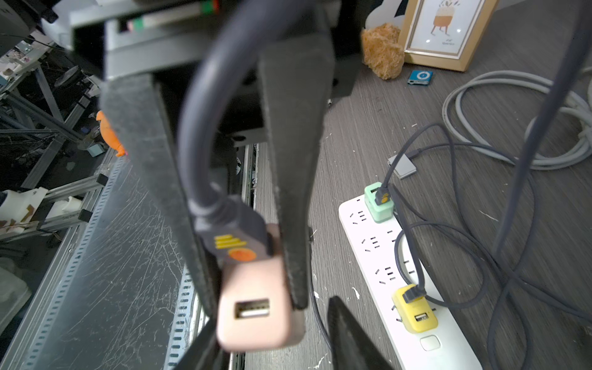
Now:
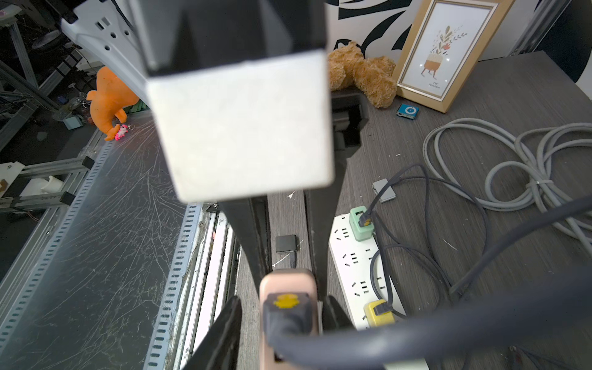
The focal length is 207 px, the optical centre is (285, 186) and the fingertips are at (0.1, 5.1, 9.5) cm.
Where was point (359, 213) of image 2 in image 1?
[374, 191]
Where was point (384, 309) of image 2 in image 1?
[415, 293]
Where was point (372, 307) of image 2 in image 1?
[401, 294]
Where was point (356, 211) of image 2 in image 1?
[371, 188]
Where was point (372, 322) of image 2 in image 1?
[403, 312]
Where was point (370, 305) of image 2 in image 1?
[399, 292]
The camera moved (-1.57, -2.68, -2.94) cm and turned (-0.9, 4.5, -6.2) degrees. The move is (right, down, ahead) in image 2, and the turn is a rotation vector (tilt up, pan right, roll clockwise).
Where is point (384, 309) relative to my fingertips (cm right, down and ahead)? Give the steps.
In image 1: (415, 293)
Lens distortion: small, but non-square pixels can throw off triangulation
Estimated depth ≈ 24.4 cm
Right of the camera ≈ 11.7 cm
Down from the camera ≈ 13.4 cm
Offset = (right, down, depth) - fingertips = (11.7, 13.4, 24.4) - (0.1, 5.1, 9.5) = (11.6, 8.3, 14.9) cm
Between the fingers? no
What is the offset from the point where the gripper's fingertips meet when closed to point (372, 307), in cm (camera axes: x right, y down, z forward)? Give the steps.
In image 1: (401, 294)
Lens distortion: small, but non-square pixels can throw off triangulation
Estimated depth ≈ 26.7 cm
Right of the camera ≈ 11.3 cm
Down from the camera ≈ 14.5 cm
Offset = (right, down, depth) - fingertips = (11.3, 14.5, 26.7) - (0.1, 5.1, 9.5) = (11.2, 9.4, 17.2) cm
Between the fingers? no
